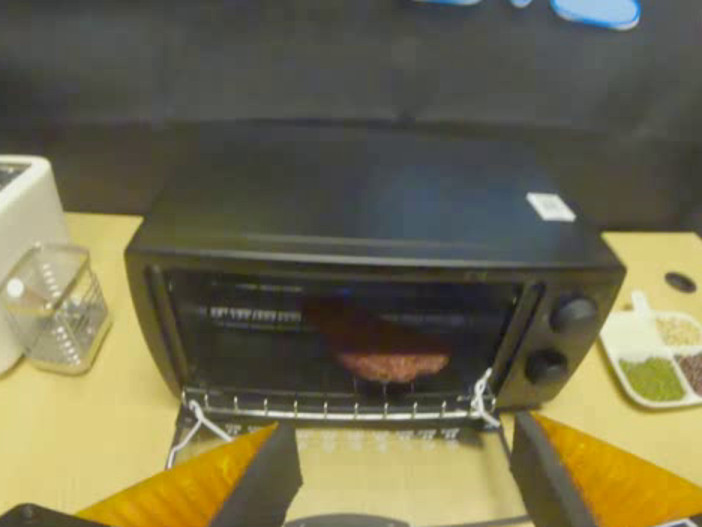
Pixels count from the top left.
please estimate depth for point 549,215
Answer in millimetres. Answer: 351
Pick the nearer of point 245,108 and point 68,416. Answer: point 68,416
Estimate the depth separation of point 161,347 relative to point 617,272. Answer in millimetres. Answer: 52
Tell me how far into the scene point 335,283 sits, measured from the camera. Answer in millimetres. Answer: 299
